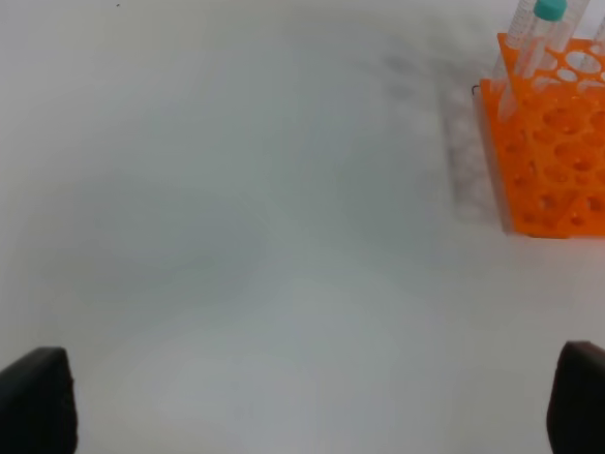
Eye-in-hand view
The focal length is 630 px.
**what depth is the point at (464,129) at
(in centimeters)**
~53.5cm

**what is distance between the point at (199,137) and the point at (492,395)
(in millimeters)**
~288mm

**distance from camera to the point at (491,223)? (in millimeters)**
~477mm

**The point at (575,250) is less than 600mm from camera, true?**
Yep

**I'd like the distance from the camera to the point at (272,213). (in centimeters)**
~46.3cm

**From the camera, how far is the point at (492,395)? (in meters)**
~0.393m

